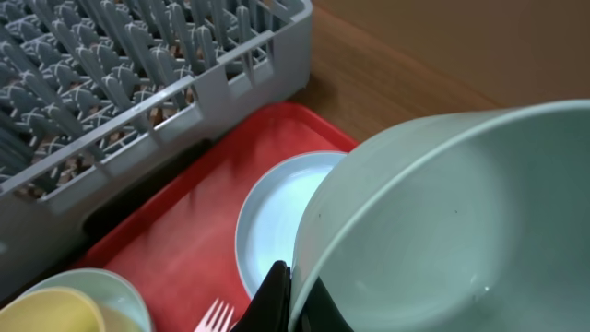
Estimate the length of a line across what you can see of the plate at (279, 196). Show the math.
Real size ≈ 14.1 cm
Opposite edges: (242, 282), (307, 154)
Size in pixels = √((307 - 242)² + (282 - 154)²) = 144 px
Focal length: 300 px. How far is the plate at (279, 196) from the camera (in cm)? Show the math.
Distance from the camera = focal length · real size / size in pixels = 300 · 14.1 / 144 = 29.4 cm
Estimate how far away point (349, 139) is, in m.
0.338
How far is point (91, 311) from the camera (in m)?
0.183
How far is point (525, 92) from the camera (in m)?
0.372
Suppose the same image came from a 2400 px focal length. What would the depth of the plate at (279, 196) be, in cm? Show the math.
Distance from the camera = focal length · real size / size in pixels = 2400 · 14.1 / 144 = 235.0 cm
